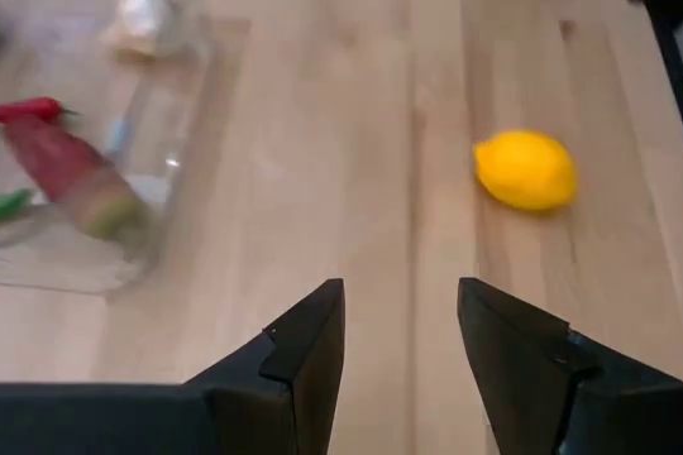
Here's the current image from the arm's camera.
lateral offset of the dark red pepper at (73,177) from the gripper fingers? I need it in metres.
Should be 0.187 m left.
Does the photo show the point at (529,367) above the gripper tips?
No.
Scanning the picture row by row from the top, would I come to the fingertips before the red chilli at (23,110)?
No.
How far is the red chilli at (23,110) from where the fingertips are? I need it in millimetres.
roughly 321 mm
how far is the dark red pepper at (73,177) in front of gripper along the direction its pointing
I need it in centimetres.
14.7 cm or so.
